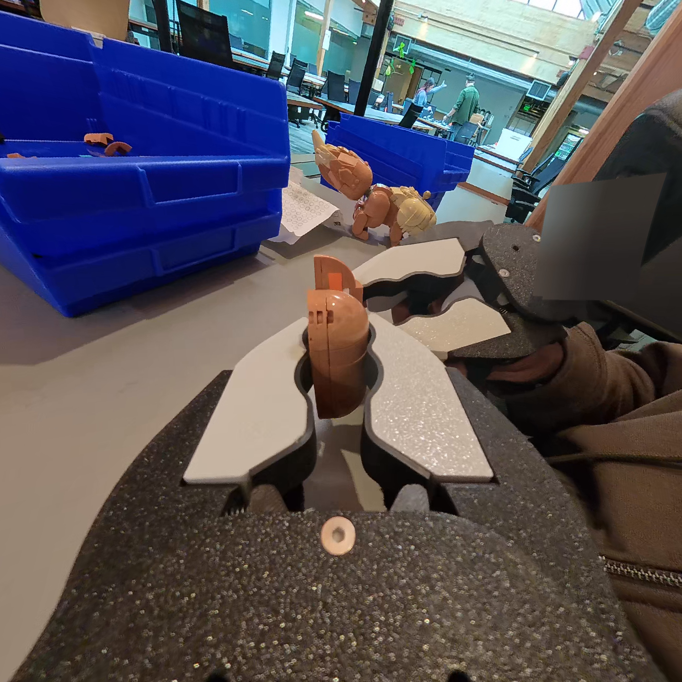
[request] Depth to the grey table at [92, 369], please.
[reply] 177 mm
[request] What depth would a depth sensor at the camera report for the printed paper sheet at [306, 210]?
[reply] 372 mm
[request] Quick one: depth of the brown brick capsule at [335, 369]?
[reply] 106 mm
[request] Which is at a greater distance from the camera, the surface at [281, 63] or the surface at [295, 672]?
[reply] the surface at [281, 63]
